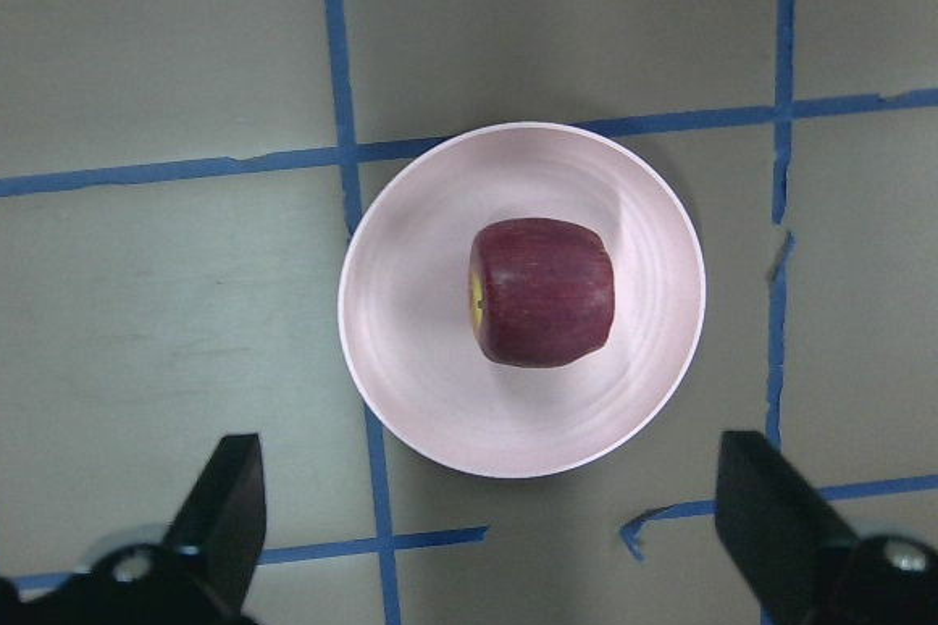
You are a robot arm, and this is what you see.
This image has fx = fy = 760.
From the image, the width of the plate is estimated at 19.8 cm.
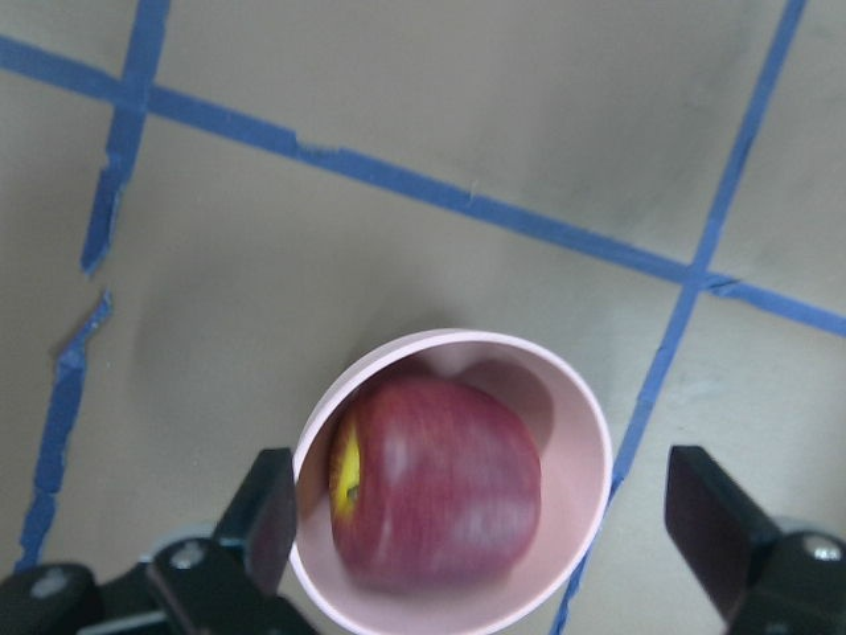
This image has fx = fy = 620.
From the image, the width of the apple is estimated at 7.8 cm.
